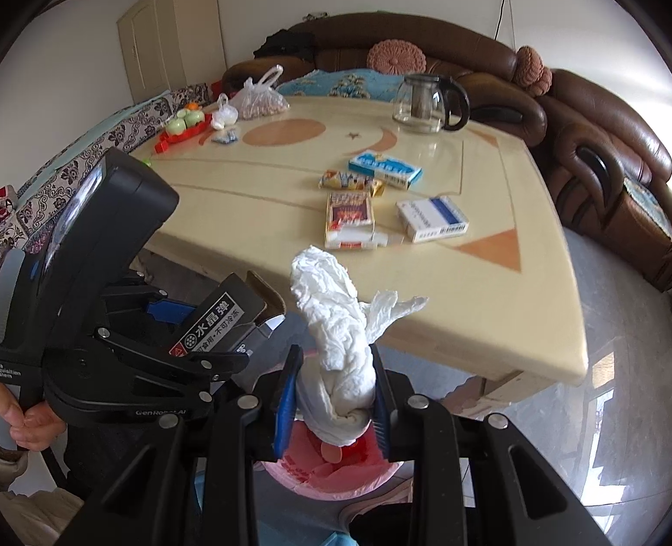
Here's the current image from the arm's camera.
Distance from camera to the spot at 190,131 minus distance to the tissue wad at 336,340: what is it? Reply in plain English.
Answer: The spot at 190,131 is farther from the camera than the tissue wad at 336,340 by 53.4 cm.
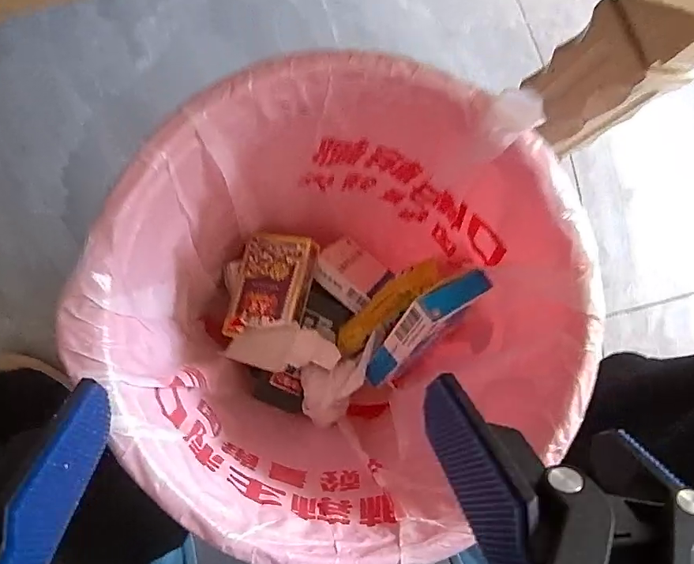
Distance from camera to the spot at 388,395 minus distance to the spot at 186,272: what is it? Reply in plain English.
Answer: The spot at 388,395 is farther from the camera than the spot at 186,272 by 7.3 cm.
